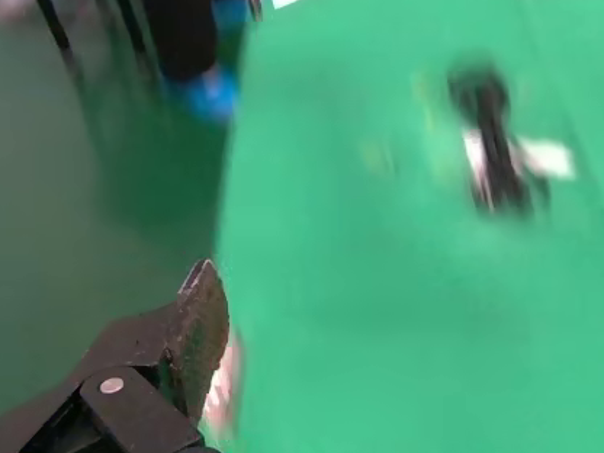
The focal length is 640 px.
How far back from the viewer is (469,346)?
1.495ft

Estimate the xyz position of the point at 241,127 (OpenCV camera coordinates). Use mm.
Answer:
(-57, -97, 637)

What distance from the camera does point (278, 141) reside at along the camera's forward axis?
620 millimetres

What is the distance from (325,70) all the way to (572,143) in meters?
0.271

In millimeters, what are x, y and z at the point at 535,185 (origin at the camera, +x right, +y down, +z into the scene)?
(213, -38, 556)

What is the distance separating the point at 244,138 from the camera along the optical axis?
0.626 metres

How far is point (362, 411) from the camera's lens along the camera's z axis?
1.415 ft

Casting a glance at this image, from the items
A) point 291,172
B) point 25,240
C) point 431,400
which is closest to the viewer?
point 431,400

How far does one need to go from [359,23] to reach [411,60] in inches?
3.67

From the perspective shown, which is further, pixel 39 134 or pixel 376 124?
pixel 39 134

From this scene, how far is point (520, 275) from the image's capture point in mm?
493

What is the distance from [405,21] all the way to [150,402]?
0.715 metres

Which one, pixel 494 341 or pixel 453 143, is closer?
pixel 494 341

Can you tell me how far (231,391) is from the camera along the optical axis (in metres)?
0.450

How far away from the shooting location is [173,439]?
0.302ft

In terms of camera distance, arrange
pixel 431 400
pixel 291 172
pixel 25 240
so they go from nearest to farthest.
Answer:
pixel 431 400
pixel 291 172
pixel 25 240

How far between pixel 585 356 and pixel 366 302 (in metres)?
0.169

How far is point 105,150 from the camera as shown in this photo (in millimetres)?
1717

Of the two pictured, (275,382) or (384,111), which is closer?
(275,382)

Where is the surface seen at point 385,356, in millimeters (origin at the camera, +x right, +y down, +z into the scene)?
(62, 95, 457)

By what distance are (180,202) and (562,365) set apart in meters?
1.252

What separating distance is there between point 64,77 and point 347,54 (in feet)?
4.697

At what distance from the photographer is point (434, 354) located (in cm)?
45.4
